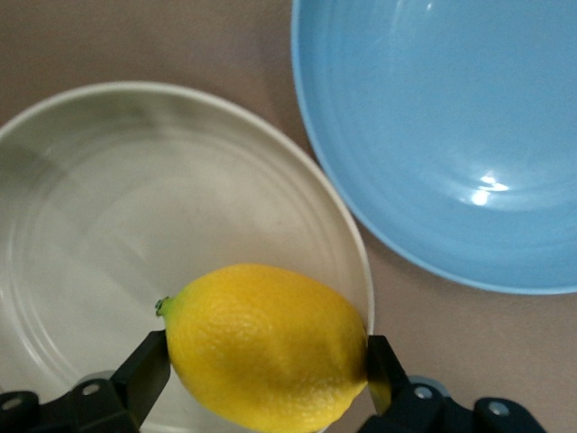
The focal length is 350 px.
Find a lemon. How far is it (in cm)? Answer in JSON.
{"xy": [267, 345], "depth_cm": 12.5}
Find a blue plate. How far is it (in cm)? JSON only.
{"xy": [439, 104], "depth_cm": 14.6}
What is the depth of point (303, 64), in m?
0.13
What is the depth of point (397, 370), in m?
0.12
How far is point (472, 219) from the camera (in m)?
0.15
